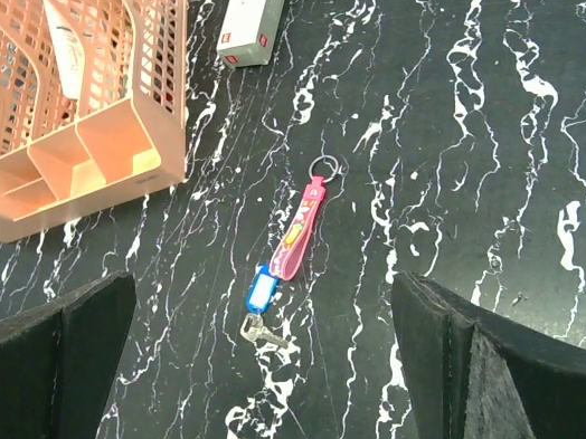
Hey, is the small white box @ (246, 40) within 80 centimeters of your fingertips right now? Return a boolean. True
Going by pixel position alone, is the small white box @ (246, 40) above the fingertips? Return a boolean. True
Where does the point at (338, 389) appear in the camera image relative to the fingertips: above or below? Below
